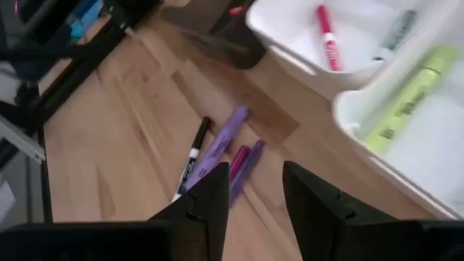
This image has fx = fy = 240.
Which side of the purple marker at [208, 162] do I put my fingers on to slide it farther from the gripper, left or right, in the camera view?
a. right
b. left

a

Putting the red marker at [322, 14] and the purple marker at [208, 162] in a lunchbox without changing their sideways order in the image, on which side does the red marker at [322, 14] end up: left or right?
a. right
b. left

a

Which direction in the camera image, right or left, would you advise sending the gripper so it ends up nearer the red marker at [322, 14]?
a. right
b. left

a

